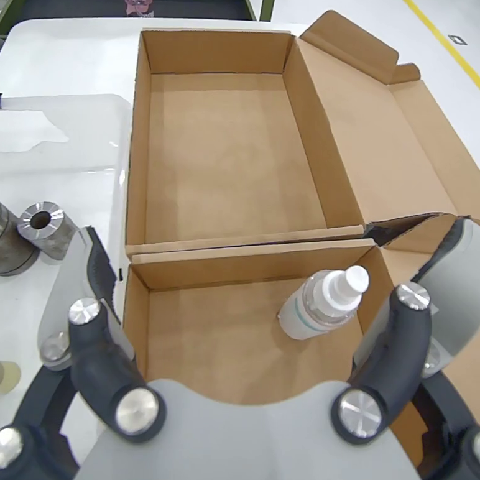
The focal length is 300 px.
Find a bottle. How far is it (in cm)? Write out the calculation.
Location: (326, 301)
Endpoints: (312, 275), (337, 326)
Size in pixels = sqrt((337 - 312)**2 + (326 - 275)**2) = 57 px
Real size ~ 3.8 cm
Depth = focal length * real size / size in pixels = 300 * 3.8 / 57 = 20.0 cm
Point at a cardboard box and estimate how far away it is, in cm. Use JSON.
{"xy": [265, 161], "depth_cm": 38.6}
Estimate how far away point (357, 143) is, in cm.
34.9
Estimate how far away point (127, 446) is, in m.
0.052
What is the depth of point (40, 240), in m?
0.256
